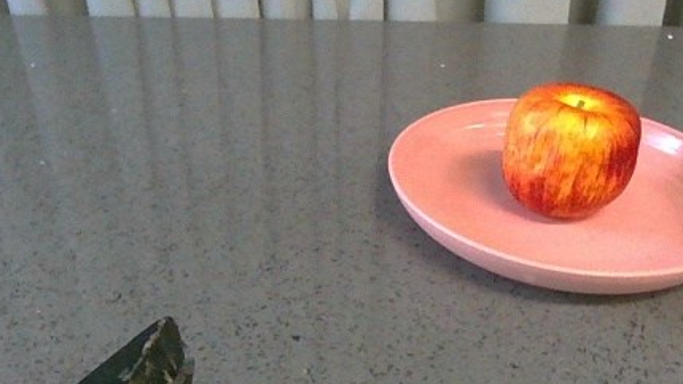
**Left/right offset of the plate near (667, 231) with respect to the end effector? In cm, please. A rough figure will do. Digits only. Use signs: + is left.**
-14

**After going 15 cm forward, am I still short of the plate near (667, 231)?**
yes

